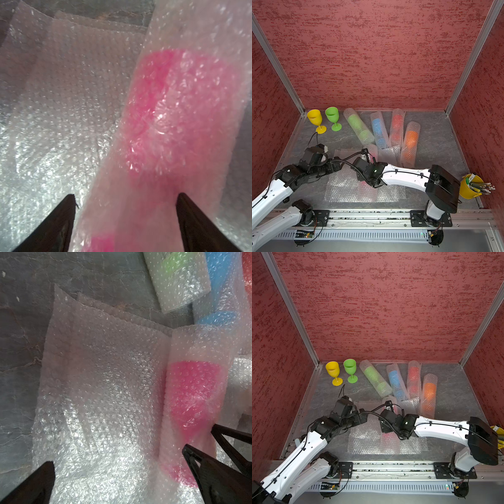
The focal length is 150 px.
**Tell me the along-axis distance from the gripper's tips to the flat bubble wrap at pixel column 101, row 389. Use centimeters.**
13.6 centimeters or so.

**Which way, and how far, should the hand shift sideways to be centered on the flat bubble wrap at pixel column 101, row 389, in centimeters?**
Something like 4.1 centimeters to the left.

